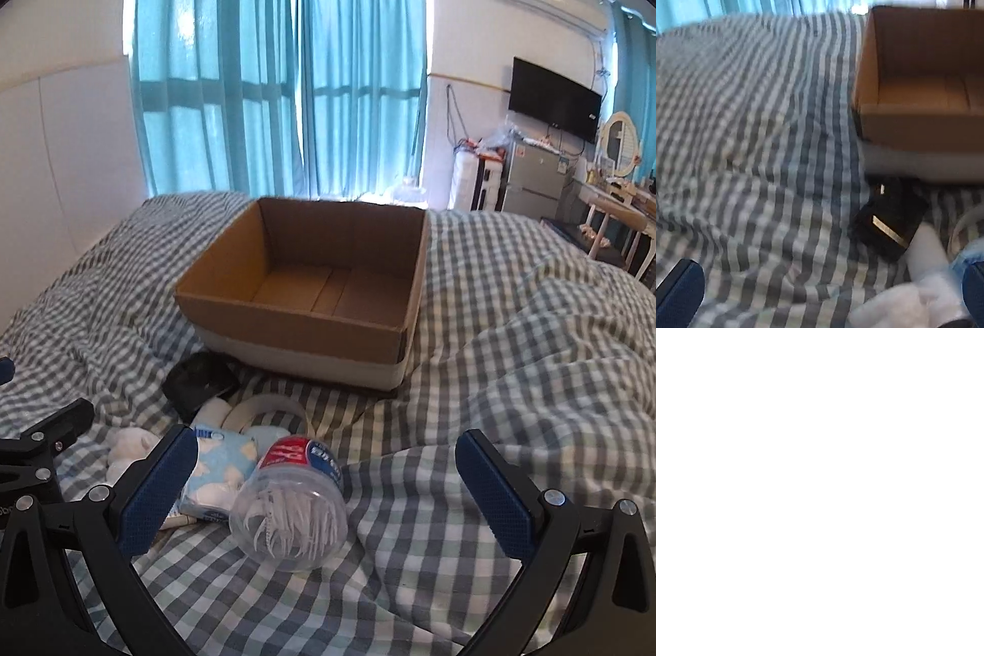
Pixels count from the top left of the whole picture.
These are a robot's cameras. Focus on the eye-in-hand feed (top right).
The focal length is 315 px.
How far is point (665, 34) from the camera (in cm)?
65.7
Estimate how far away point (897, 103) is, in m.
0.37
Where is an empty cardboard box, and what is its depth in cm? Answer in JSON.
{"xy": [973, 126], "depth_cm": 21.9}
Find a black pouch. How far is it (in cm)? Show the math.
Position in the image: (891, 219)
Endpoints: (865, 203), (916, 232)
Size in the image = sqrt((916 - 865)**2 + (232 - 203)**2) = 59 px
Real size ~ 4.8 cm
Distance = focal length * real size / size in the image = 315 * 4.8 / 59 = 25.6 cm
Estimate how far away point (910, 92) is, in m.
0.38
